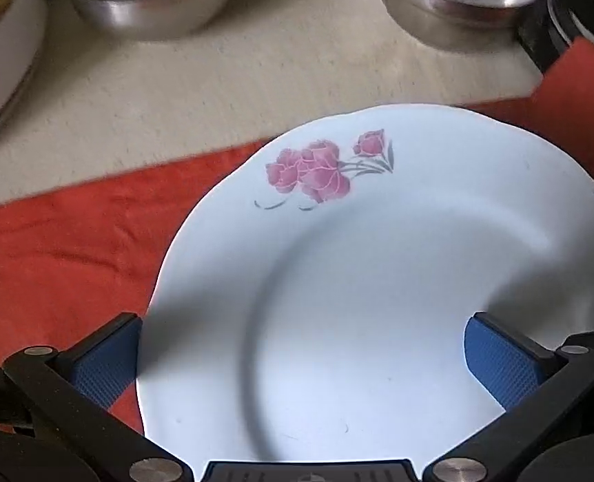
nearest pick (the spot at (414, 412), the spot at (203, 12)): spot at (414, 412)
the spot at (365, 343) distance from lens (metres): 0.151
the spot at (414, 412) to the spot at (362, 255) dist (metres): 0.050
3D distance between the spot at (490, 386) and the spot at (247, 52) (metres): 0.260
closer to camera (the spot at (377, 153) vs the spot at (247, 52)): spot at (377, 153)
spatial distance the spot at (203, 12) to the spot at (377, 153) (metres): 0.195
the spot at (362, 255) camera distance (metres): 0.156
measured depth of the spot at (490, 386) (metres): 0.131
